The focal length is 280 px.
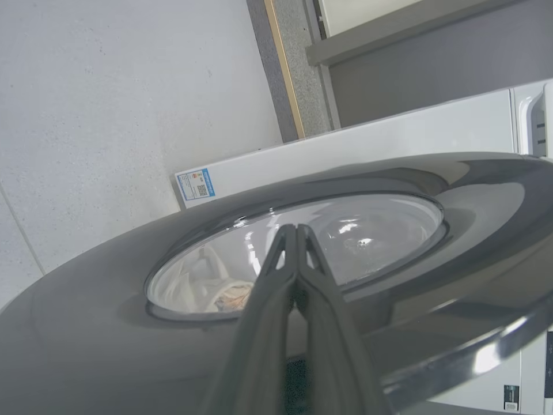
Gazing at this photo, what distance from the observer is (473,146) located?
0.393 meters

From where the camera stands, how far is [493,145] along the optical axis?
38.6 cm

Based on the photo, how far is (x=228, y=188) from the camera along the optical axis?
61.4cm

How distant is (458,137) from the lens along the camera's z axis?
1.310 ft

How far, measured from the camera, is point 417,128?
16.48 inches

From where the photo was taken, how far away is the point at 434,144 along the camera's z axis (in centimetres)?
41.2

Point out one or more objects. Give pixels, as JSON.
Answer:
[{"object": "door", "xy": [483, 196]}]
